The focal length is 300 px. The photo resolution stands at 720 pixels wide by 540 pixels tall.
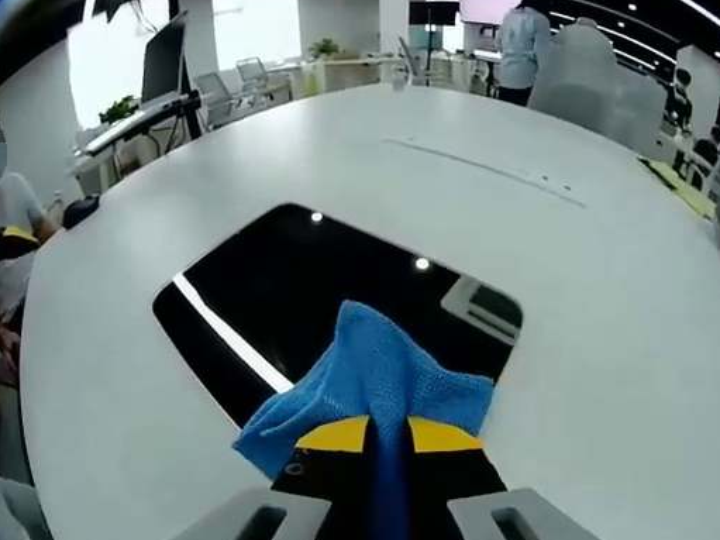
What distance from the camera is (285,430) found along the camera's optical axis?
0.350 ft

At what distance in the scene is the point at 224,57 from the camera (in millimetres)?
3470

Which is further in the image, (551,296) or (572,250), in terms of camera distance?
(572,250)

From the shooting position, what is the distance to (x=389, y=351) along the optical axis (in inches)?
4.98

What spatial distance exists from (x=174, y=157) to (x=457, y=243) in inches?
23.38

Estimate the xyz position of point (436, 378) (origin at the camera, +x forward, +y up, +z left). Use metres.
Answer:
(0.118, -0.046, -0.032)

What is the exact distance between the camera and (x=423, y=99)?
0.687 metres

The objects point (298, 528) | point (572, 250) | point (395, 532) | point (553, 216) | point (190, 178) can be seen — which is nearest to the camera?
point (298, 528)

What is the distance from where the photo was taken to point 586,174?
0.349m

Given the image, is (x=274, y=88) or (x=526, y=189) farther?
(x=274, y=88)

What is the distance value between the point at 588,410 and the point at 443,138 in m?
0.418

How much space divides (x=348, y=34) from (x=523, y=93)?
15.547ft

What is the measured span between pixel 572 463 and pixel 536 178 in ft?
1.098

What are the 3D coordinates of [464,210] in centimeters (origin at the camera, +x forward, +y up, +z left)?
(26.4, 5.7, -9.7)

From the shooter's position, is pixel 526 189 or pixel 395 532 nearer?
pixel 395 532

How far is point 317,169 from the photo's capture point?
0.350 m

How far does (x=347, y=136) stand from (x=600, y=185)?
1.337 feet

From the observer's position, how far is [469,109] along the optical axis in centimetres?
61.3

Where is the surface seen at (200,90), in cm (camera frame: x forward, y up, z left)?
(210.9, 168.1, 149.5)

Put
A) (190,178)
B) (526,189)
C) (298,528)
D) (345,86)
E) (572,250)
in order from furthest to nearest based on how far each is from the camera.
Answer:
(345,86) > (190,178) > (526,189) > (572,250) > (298,528)

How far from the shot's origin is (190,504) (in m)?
0.096

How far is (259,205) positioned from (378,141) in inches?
8.59

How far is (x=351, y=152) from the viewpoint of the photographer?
386 millimetres
